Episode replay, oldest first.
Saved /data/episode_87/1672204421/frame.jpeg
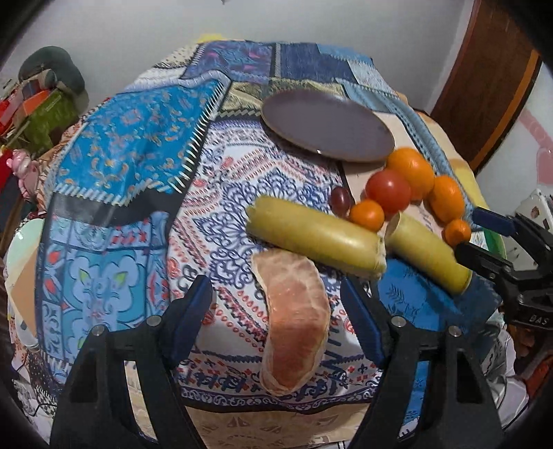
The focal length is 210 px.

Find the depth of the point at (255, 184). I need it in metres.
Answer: 0.21 m
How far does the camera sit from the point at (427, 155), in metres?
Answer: 0.29 m
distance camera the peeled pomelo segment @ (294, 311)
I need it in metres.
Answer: 0.12 m
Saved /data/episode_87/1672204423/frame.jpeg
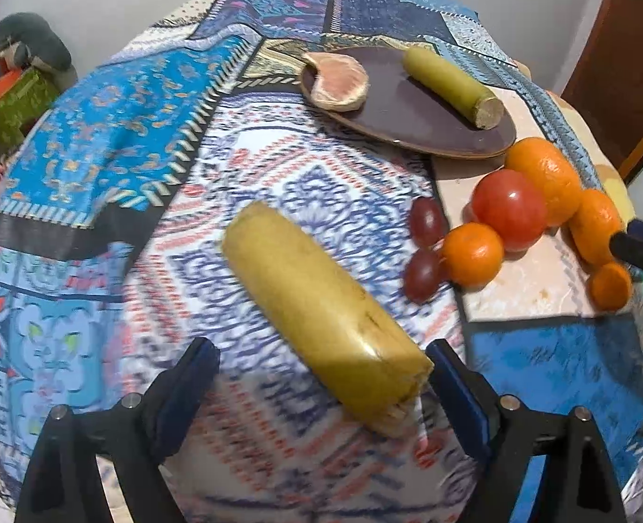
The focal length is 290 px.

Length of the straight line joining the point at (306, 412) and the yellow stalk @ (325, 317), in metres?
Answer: 0.04 m
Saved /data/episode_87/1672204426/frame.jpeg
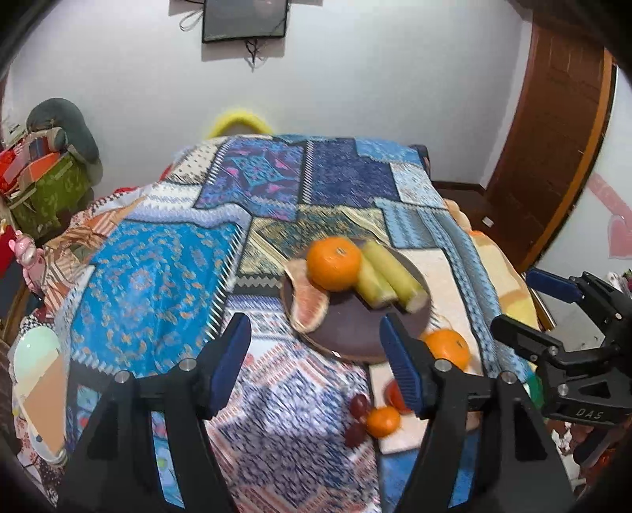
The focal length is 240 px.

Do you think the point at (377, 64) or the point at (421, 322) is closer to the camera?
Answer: the point at (421, 322)
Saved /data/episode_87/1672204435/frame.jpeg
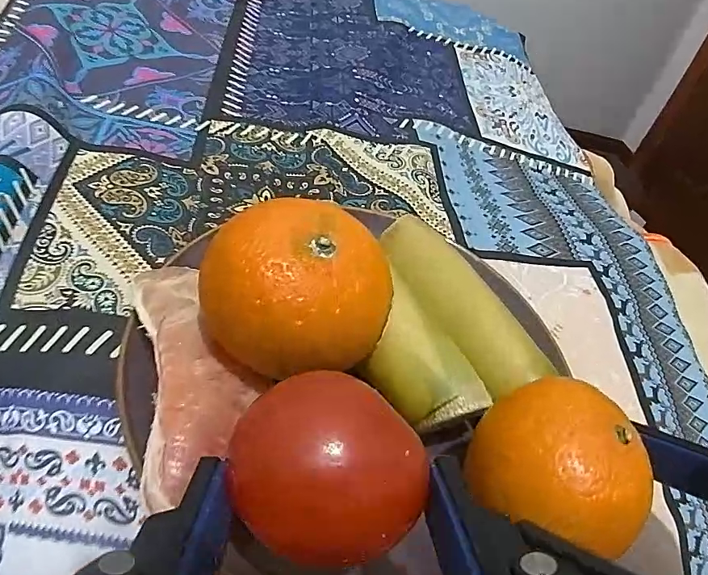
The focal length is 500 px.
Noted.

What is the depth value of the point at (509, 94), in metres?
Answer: 0.44 m
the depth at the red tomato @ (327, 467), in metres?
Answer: 0.10 m
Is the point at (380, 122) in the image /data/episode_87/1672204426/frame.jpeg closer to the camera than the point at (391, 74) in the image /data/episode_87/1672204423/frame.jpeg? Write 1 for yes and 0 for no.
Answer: 0
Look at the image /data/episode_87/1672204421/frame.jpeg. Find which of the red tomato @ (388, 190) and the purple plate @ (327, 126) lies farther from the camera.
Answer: the purple plate
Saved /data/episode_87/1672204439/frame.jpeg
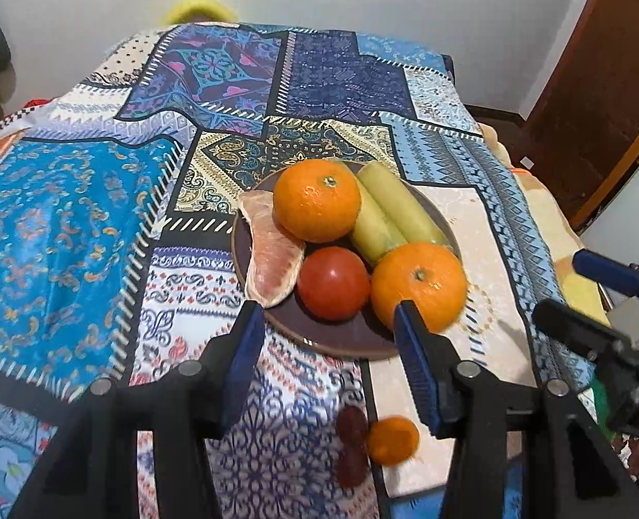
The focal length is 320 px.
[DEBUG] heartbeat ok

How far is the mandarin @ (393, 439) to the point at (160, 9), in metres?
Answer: 1.35 m
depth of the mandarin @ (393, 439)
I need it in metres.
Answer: 0.16 m
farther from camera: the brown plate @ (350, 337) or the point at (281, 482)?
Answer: the brown plate @ (350, 337)
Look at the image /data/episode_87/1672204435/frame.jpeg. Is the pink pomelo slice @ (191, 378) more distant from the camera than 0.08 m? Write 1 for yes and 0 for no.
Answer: 1
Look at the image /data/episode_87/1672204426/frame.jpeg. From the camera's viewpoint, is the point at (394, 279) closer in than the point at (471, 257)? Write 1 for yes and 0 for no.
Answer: 1
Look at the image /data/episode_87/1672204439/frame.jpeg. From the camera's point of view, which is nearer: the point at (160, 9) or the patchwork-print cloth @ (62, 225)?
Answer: the patchwork-print cloth @ (62, 225)
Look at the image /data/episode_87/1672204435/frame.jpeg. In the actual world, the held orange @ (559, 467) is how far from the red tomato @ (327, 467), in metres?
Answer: 0.07 m
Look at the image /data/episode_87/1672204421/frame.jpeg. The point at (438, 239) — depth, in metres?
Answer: 0.16 m
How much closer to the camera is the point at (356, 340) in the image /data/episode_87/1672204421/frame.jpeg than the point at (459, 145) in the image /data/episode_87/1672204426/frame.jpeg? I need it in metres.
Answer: 1.39 m
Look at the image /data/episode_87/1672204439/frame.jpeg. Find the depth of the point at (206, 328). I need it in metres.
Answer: 0.20 m
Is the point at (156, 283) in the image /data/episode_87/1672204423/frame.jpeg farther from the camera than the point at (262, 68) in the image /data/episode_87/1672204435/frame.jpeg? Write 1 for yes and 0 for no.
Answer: 0
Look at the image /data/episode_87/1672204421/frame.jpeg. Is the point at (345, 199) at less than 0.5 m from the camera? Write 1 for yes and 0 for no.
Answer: 1
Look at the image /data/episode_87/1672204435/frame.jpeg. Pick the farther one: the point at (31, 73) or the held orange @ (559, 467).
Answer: the point at (31, 73)
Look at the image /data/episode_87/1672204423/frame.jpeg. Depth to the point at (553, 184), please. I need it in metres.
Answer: 0.14 m
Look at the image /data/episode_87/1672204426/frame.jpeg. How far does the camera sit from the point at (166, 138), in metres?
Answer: 1.02 m
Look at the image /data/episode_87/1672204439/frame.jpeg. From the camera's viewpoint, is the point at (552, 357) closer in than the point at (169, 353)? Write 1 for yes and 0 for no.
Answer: 0
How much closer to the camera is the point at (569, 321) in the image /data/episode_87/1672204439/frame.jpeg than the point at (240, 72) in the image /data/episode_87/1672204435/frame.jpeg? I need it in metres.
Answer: 0.25 m
